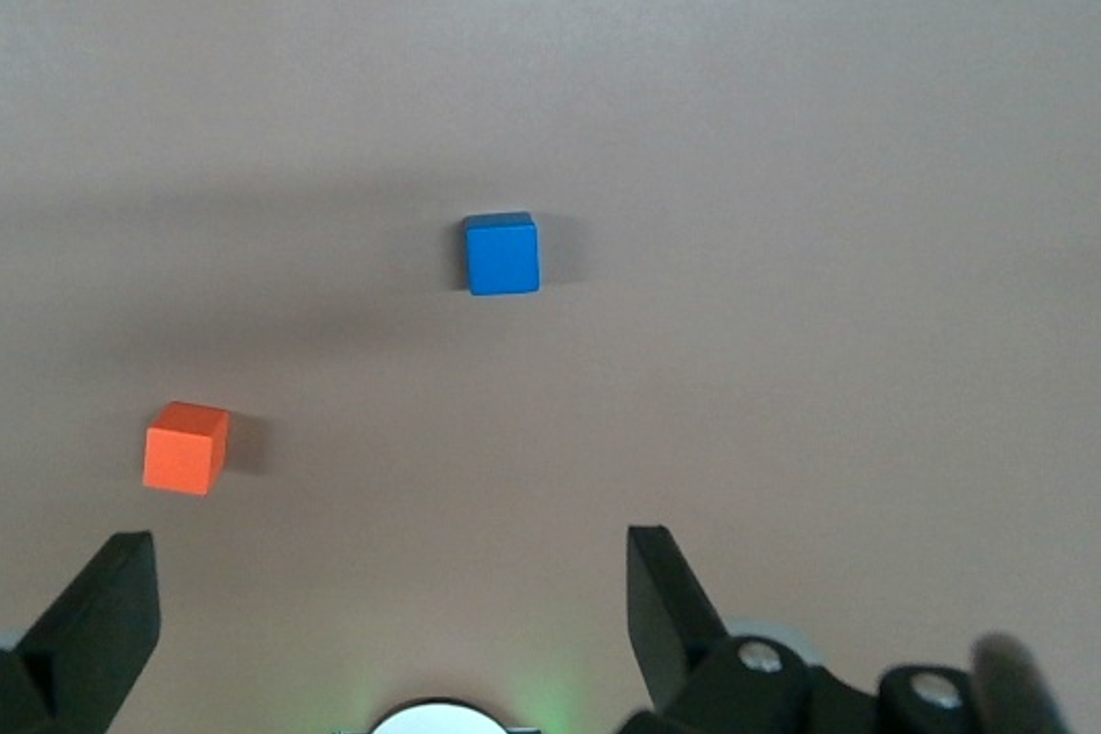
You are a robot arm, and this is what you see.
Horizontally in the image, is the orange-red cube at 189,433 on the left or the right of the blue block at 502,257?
Left.
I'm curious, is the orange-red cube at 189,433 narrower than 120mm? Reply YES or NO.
YES.
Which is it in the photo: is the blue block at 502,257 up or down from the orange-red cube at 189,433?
Up.
